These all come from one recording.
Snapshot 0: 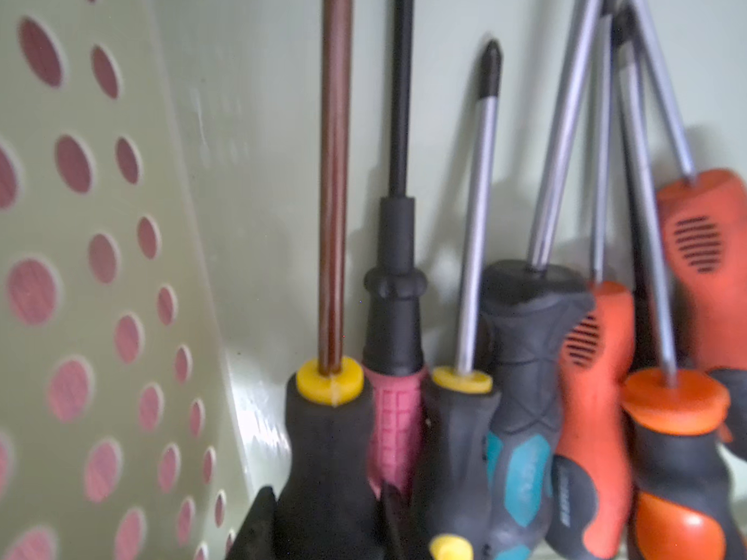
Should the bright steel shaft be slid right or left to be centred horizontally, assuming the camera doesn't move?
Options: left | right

left

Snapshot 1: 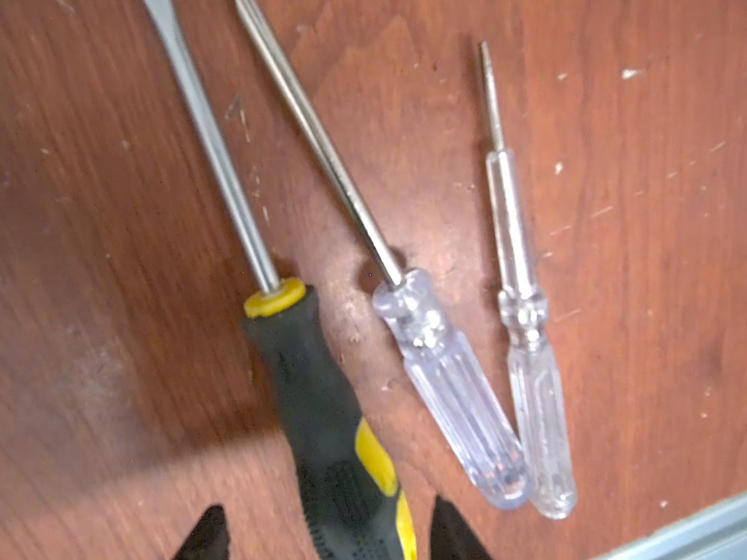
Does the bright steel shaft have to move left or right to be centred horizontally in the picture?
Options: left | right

right

